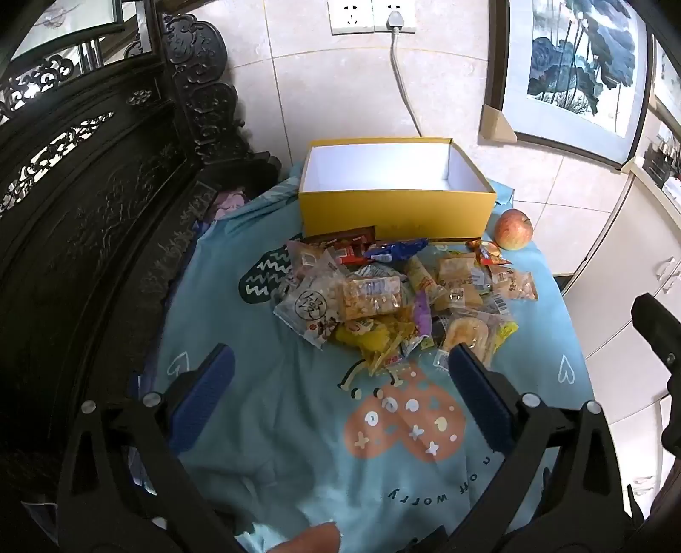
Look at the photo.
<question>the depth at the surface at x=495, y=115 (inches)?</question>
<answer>Around 17.1 in.</answer>
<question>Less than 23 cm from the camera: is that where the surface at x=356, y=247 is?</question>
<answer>nope</answer>
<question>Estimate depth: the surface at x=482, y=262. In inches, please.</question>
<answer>Roughly 15.0 in.</answer>
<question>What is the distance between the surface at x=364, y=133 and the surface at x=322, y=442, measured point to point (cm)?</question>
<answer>Looks like 60.5 cm.</answer>
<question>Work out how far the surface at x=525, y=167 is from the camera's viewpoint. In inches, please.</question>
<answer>Maybe 22.6 in.</answer>
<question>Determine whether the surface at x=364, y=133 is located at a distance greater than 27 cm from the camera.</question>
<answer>yep</answer>
